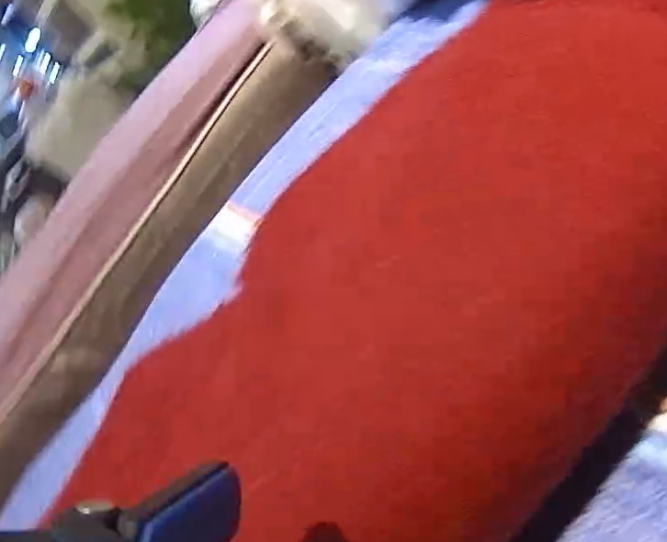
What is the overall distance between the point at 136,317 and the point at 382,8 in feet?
1.800

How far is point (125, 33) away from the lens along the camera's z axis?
203.8cm

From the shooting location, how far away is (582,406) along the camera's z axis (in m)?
0.150

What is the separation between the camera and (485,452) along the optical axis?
0.494ft

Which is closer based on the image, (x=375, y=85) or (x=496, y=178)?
(x=496, y=178)

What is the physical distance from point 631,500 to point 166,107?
36.03 inches

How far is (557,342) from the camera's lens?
0.501ft

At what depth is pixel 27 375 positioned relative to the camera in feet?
2.564

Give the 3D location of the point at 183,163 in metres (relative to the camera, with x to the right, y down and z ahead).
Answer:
(-0.201, -0.141, 0.876)

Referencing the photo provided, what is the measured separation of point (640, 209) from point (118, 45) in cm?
218.7

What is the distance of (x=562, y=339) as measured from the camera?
0.501 feet

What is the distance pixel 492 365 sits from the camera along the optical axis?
0.156 meters

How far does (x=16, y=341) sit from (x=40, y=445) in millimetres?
136

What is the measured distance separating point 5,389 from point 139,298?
0.214 metres

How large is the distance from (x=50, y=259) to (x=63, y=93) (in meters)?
1.437

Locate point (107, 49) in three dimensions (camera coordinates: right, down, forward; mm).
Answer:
(-784, -741, 2119)

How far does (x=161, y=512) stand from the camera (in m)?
0.104

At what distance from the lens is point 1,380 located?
78.8 centimetres

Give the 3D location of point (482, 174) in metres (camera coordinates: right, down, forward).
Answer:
(0.046, -0.031, 0.208)
